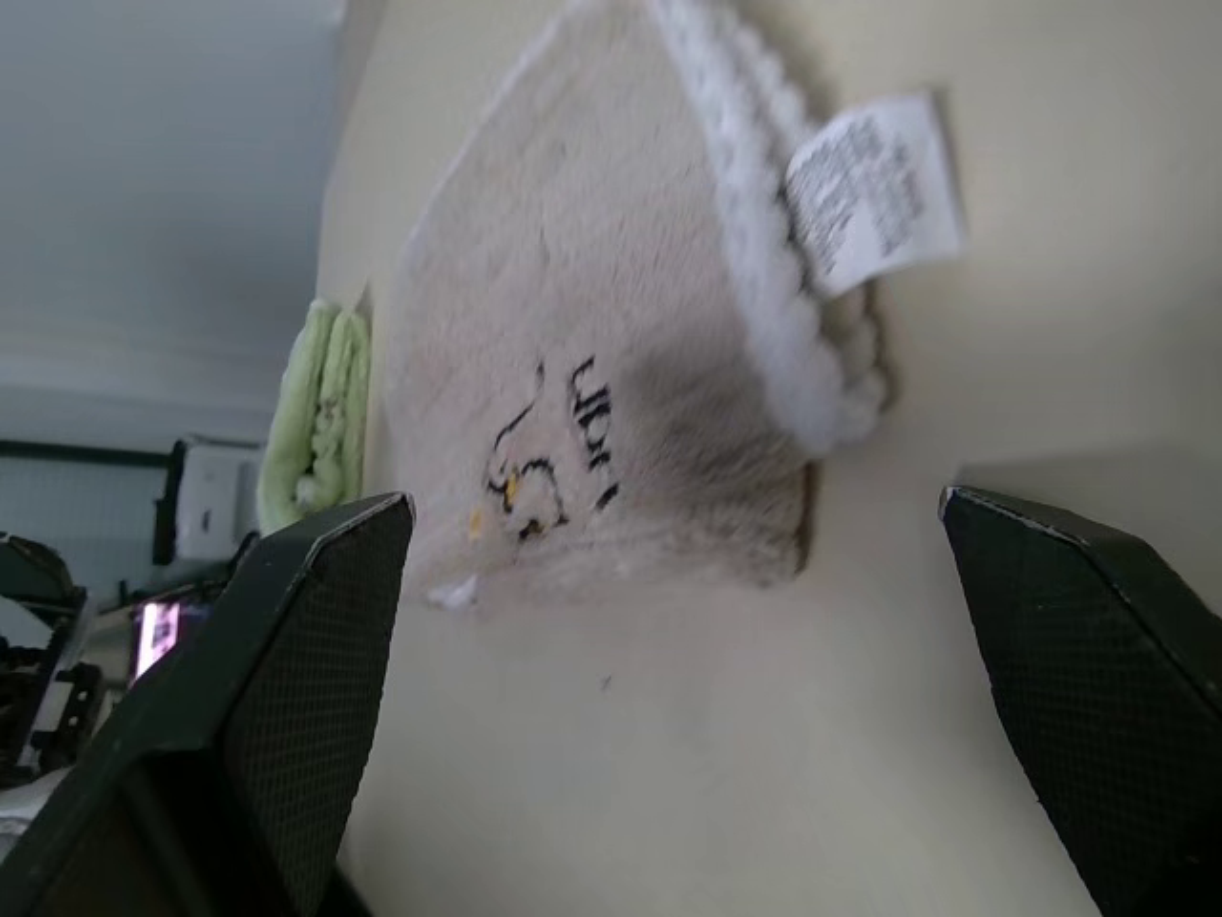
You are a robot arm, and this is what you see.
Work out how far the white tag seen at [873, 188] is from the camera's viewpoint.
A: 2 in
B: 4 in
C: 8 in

B

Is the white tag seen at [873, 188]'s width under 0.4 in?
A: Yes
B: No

B

